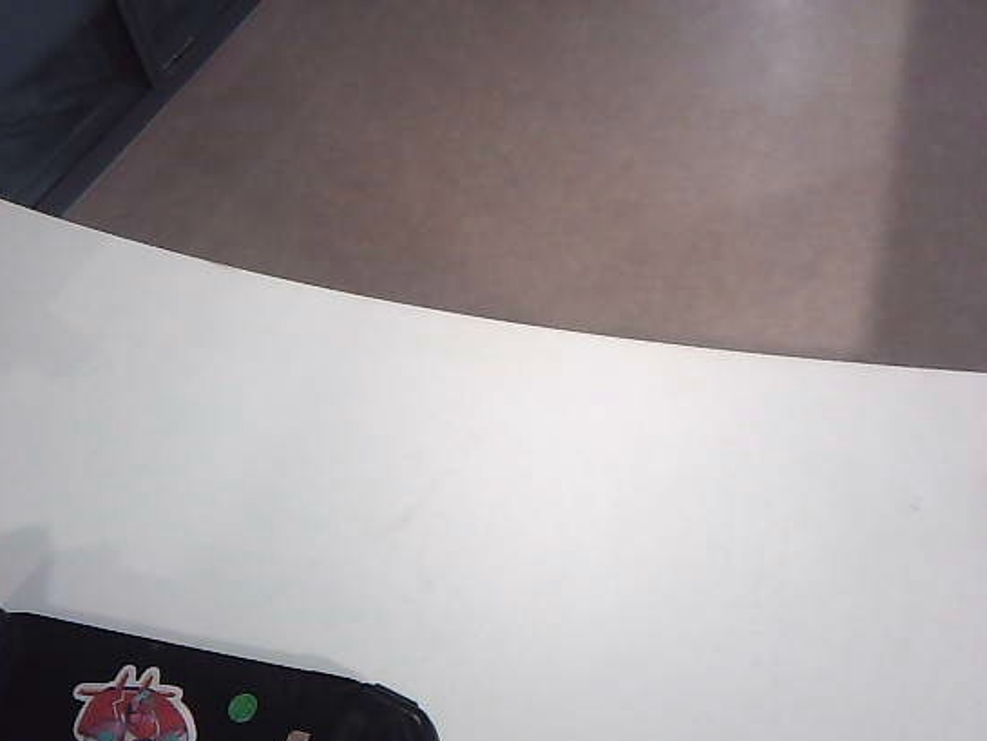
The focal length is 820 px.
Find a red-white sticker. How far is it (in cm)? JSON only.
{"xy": [138, 720], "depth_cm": 29.0}
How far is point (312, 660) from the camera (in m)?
0.331
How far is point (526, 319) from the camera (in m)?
1.343
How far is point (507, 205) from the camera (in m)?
1.487
